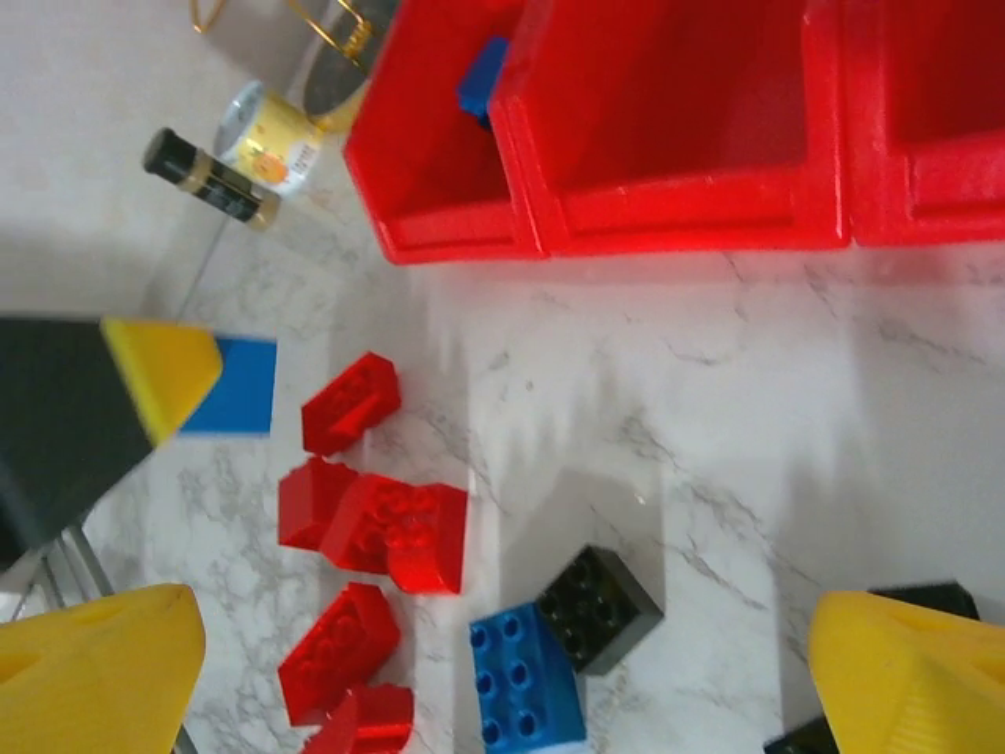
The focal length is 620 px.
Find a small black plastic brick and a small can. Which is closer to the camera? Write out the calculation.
Small black plastic brick: at (599, 611), depth ~ 20.7 cm
Small can: at (267, 140), depth ~ 51.3 cm
Comparison: 20.7 < 51.3
Closer to the camera: small black plastic brick
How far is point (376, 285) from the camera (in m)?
0.409
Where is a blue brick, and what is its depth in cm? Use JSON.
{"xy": [525, 679], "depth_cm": 21.8}
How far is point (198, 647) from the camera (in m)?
0.093
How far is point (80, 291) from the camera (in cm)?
62.7
